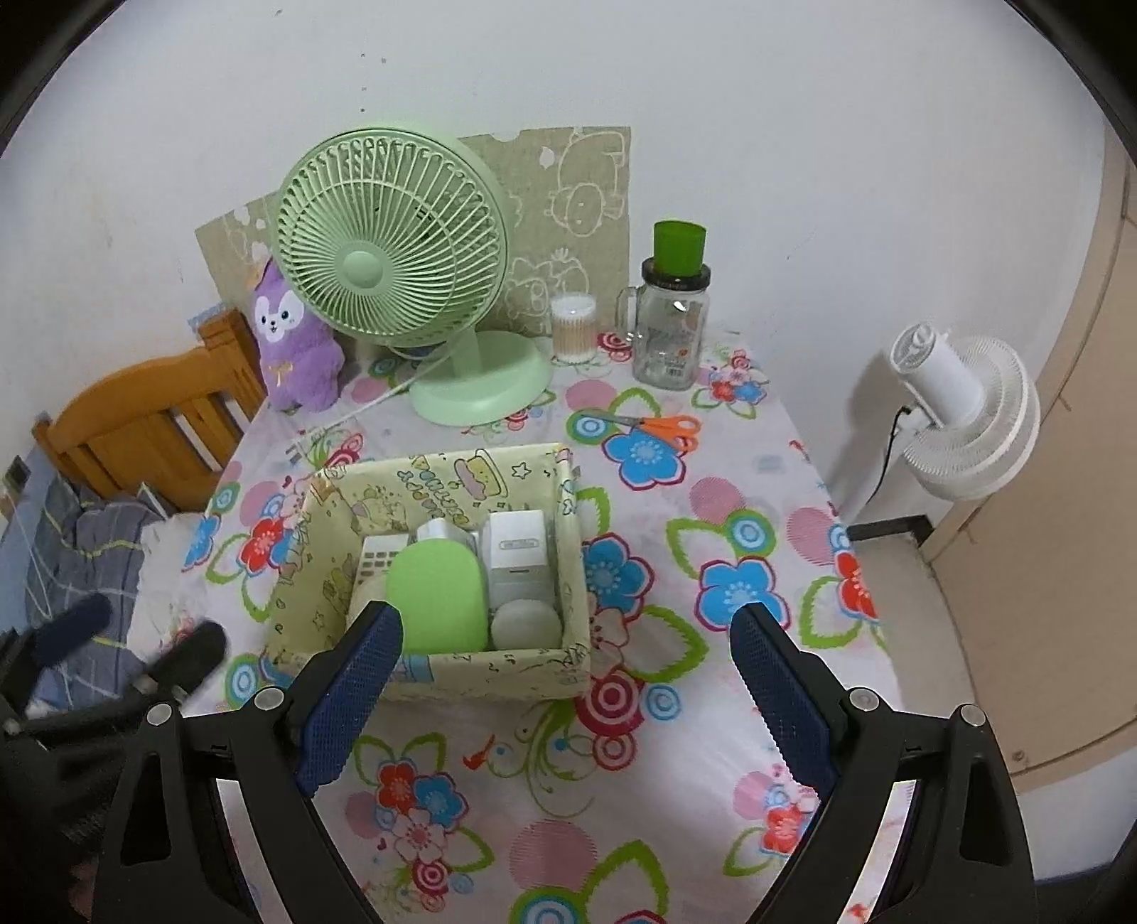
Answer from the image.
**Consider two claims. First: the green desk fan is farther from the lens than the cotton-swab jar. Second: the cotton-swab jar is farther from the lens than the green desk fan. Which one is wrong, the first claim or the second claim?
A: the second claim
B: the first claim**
B: the first claim

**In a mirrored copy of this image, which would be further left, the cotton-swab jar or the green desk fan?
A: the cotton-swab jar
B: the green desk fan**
A: the cotton-swab jar

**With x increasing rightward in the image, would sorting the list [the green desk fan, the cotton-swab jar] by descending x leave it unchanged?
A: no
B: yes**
A: no

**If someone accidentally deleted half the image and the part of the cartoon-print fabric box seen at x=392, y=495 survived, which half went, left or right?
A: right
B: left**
A: right

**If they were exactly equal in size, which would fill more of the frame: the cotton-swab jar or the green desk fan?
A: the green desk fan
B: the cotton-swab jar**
A: the green desk fan

